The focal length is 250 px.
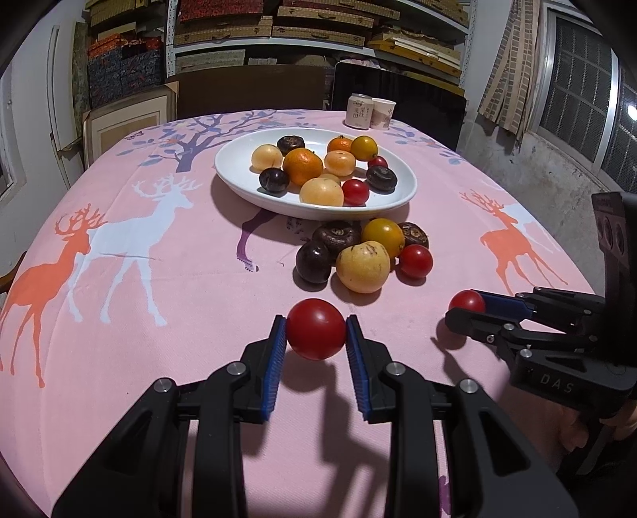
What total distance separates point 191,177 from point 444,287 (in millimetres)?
332

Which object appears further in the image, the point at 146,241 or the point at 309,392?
the point at 146,241

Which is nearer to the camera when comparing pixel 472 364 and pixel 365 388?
pixel 365 388

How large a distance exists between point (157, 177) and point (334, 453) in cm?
37.5

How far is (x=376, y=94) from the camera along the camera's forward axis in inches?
44.93

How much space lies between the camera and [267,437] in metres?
0.11

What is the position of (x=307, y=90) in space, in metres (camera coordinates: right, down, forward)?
(-0.043, -0.972, 1.140)

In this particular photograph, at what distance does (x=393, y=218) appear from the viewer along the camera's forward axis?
271 mm

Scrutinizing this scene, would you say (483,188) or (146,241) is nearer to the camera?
(146,241)

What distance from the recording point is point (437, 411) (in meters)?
0.06

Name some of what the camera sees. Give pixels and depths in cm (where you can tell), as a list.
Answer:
- red tomato (315, 329): 11.0 cm
- white plate (239, 175)
- pink cloth (159, 359): 12.8 cm

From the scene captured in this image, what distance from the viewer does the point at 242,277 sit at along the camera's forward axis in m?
0.19

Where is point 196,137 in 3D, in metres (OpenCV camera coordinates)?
(-0.239, -0.253, 0.409)

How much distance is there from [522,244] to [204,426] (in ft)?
1.41

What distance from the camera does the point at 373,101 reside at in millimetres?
518

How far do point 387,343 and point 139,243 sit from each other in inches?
9.36

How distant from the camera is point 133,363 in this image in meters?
0.12

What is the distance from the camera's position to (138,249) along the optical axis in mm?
190
